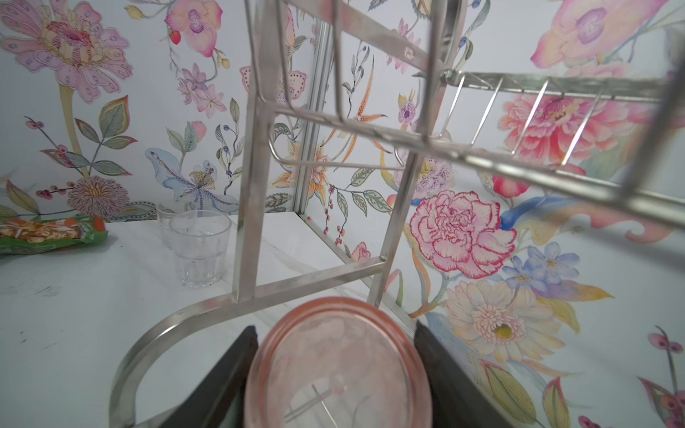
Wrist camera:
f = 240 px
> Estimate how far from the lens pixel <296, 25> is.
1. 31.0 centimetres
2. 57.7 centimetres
2
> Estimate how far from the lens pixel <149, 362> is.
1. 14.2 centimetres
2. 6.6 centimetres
1
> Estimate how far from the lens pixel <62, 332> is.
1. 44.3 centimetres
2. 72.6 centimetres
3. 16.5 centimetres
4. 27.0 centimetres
4
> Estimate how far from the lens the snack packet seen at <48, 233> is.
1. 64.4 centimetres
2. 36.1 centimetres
2
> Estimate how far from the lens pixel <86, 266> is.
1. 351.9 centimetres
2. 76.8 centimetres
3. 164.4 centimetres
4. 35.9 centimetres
4
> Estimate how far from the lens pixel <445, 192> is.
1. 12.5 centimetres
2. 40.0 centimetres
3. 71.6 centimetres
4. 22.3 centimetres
2
